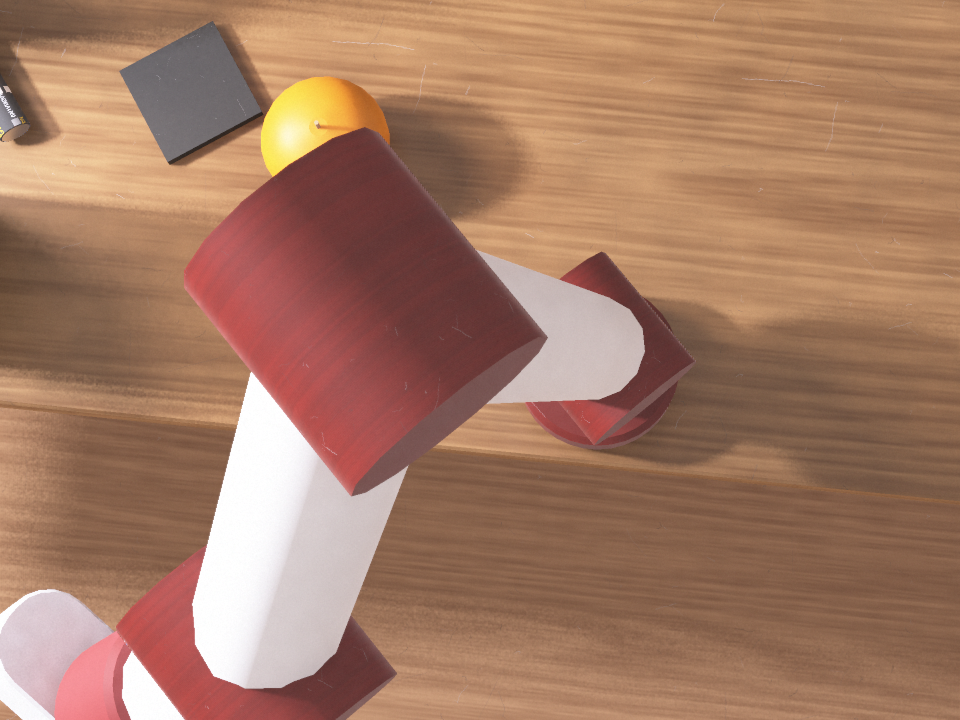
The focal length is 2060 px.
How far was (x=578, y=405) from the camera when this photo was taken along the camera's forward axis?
1.130 m

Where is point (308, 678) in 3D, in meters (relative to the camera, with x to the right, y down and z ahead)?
(-0.063, 0.116, 0.752)

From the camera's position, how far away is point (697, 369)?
4.094 feet

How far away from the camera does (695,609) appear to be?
203.4cm

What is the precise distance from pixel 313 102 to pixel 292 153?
0.032m

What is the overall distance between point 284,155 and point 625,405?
0.261 m

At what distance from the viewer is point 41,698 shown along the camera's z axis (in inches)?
34.65

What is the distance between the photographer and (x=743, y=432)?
124.2 cm

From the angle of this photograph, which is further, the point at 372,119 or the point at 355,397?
the point at 372,119

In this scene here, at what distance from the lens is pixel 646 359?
111.6cm

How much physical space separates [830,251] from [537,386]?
484 mm

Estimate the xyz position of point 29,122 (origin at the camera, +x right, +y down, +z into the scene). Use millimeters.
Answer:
(-282, -148, 1285)

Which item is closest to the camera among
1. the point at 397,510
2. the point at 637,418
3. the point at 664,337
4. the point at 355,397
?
the point at 355,397

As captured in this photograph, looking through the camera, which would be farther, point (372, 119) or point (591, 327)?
point (372, 119)

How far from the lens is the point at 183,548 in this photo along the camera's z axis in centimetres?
206.3

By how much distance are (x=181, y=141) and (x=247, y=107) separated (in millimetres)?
46

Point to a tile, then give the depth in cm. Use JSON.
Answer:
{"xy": [191, 93], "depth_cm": 127.5}

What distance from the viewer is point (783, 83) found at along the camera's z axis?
1.269 m
